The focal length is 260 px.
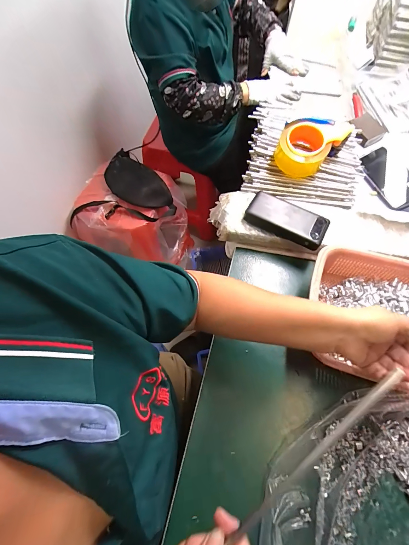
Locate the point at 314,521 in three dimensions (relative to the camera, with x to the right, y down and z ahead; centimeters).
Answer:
(14.6, 33.3, 34.3)

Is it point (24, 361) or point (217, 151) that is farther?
point (217, 151)

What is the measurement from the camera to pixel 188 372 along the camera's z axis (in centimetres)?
54.4

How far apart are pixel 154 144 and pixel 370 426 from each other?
104.8cm

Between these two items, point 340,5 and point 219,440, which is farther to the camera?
point 340,5

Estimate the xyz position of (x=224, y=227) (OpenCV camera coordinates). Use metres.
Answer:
(0.040, -0.088, 0.527)

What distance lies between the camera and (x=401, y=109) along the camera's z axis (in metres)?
0.732

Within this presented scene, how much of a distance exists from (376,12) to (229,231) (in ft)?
3.231

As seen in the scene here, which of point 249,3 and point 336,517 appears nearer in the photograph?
point 336,517

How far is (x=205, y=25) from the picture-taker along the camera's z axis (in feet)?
2.244

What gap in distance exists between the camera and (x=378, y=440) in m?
0.384

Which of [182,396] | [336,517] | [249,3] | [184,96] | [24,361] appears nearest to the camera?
[24,361]

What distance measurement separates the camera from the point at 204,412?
409mm

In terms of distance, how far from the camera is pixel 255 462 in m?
0.373

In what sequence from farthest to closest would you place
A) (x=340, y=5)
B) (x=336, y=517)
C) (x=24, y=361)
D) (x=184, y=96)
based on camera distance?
(x=340, y=5) > (x=184, y=96) > (x=336, y=517) > (x=24, y=361)

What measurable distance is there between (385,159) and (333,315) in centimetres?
50.6

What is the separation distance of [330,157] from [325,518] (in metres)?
0.636

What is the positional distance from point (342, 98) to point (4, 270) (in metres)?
0.982

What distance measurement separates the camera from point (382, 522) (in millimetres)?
350

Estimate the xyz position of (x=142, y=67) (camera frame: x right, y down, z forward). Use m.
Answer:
(-0.170, -0.559, 0.735)

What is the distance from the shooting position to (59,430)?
158mm

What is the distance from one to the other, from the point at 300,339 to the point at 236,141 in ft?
2.650

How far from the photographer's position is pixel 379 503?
35.8 cm
